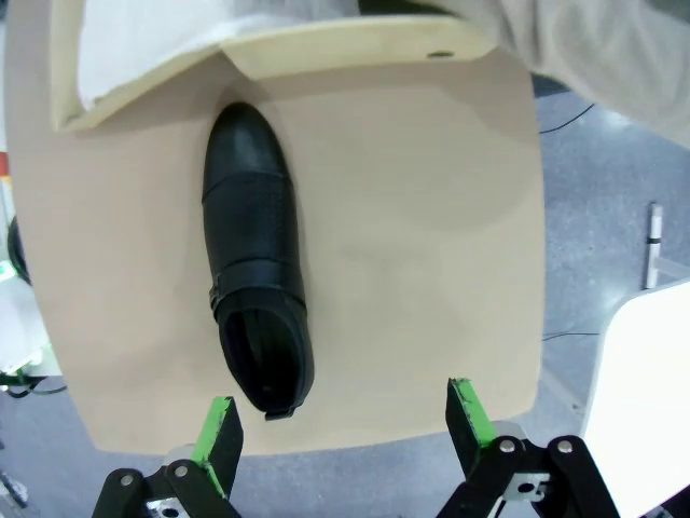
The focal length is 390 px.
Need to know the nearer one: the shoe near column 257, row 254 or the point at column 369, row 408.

shoe near column 257, row 254

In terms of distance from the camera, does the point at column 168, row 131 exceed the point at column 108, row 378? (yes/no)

no

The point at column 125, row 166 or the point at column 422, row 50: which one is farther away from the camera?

point at column 125, row 166

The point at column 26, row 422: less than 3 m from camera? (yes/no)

yes

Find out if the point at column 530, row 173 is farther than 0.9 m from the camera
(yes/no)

no

